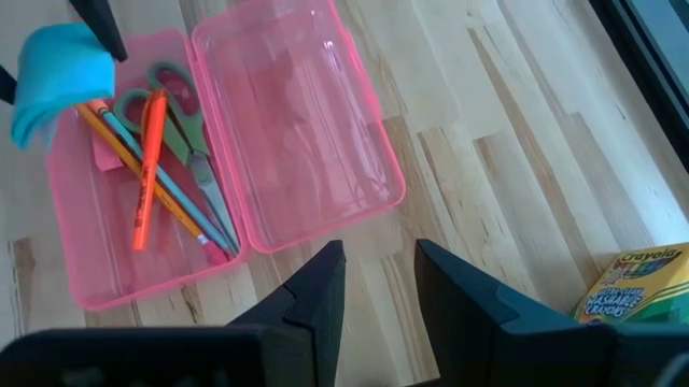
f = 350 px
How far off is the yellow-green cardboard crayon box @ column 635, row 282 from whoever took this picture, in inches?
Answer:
10.0 in
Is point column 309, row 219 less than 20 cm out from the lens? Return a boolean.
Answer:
False
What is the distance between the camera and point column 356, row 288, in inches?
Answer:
11.4 in
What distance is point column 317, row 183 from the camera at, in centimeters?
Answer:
30.9 cm
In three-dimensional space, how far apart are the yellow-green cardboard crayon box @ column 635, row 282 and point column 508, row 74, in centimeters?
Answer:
21.2 cm
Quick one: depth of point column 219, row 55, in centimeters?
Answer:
33.2 cm
